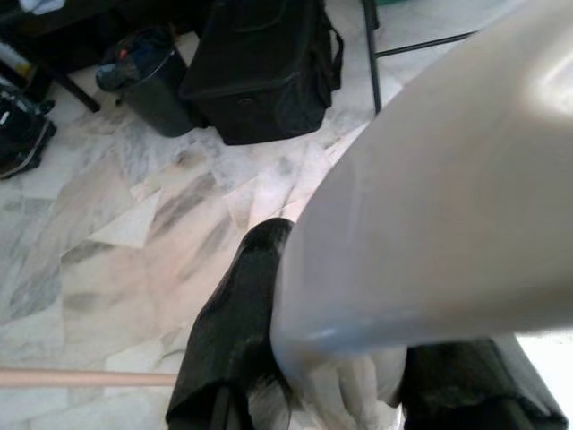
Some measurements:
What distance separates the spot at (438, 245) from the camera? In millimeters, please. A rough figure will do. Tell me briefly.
Looks like 61 mm.

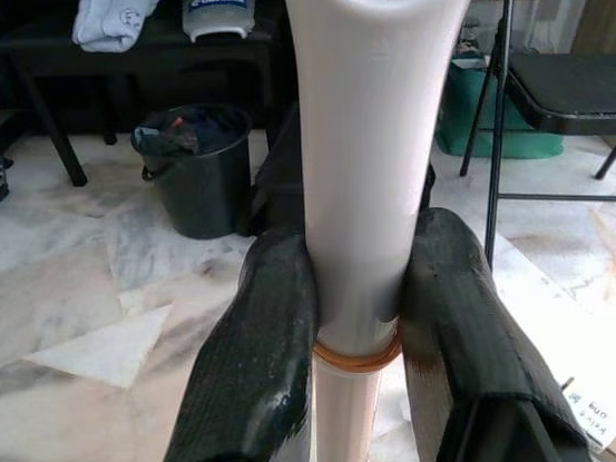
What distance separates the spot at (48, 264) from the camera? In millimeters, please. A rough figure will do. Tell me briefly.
Looks like 1090 mm.

